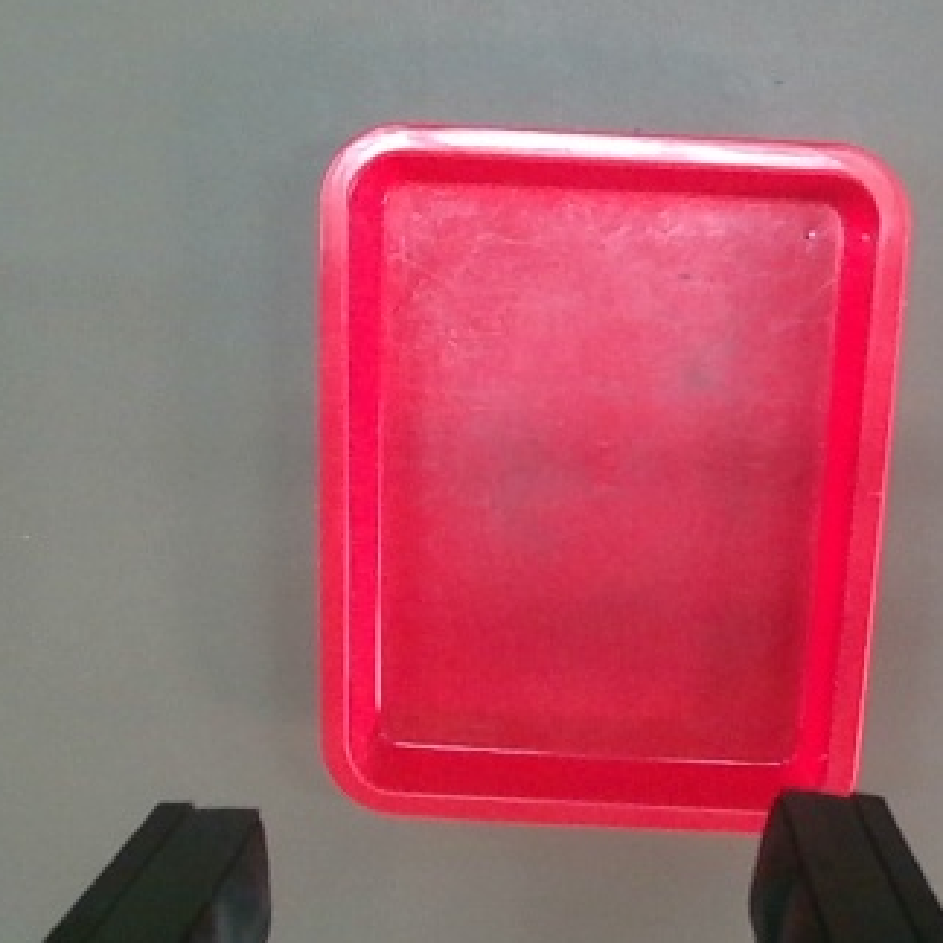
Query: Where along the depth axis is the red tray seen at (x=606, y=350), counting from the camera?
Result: approx. 54.5 cm
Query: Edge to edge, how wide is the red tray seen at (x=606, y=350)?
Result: approx. 26.6 cm
